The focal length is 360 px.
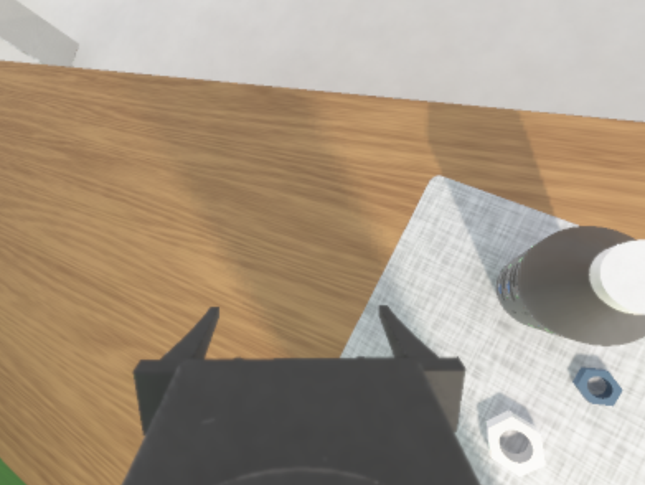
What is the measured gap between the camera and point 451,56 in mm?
1055

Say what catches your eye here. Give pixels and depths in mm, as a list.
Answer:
- bottle [612,276]: 158 mm
- nut [510,459]: 319 mm

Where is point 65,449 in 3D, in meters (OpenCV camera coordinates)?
(-0.364, 0.290, 0.499)

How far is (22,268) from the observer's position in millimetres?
593

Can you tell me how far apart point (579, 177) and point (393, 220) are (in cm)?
17.4

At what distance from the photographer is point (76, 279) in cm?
54.4

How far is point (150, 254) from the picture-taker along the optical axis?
502 millimetres

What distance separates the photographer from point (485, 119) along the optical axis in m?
0.381

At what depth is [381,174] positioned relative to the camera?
1.340ft

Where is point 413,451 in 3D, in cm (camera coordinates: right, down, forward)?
(1.7, 4.0, 7.2)

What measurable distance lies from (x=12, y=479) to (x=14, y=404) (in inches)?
7.72

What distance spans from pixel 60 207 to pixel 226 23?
3.763ft

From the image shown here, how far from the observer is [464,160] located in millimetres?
382

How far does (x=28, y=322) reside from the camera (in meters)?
0.566

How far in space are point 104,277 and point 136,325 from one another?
0.327 ft
